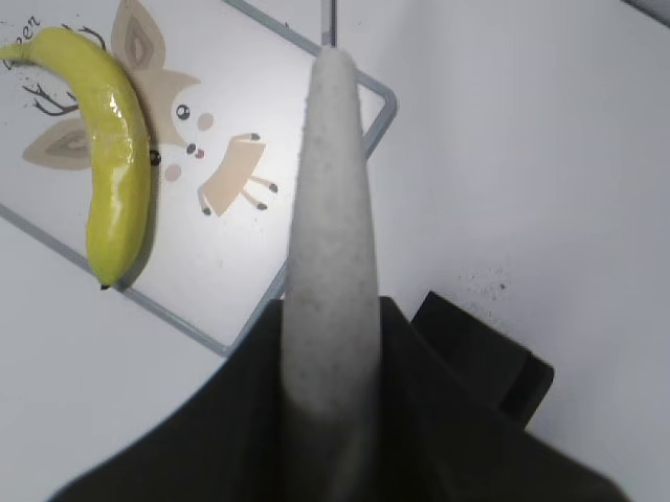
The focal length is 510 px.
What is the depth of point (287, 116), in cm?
35.8
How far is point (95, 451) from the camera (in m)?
0.375
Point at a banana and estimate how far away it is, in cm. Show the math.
Pixel: (98, 83)
Edges: (47, 28), (141, 244)
Size in pixels = sqrt((141 - 47)^2 + (244 - 28)^2) = 236 px
True size: about 15.5 cm
Depth = focal length * true size / size in pixels = 510 * 15.5 / 236 = 33.5 cm
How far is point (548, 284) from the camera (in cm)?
35.2
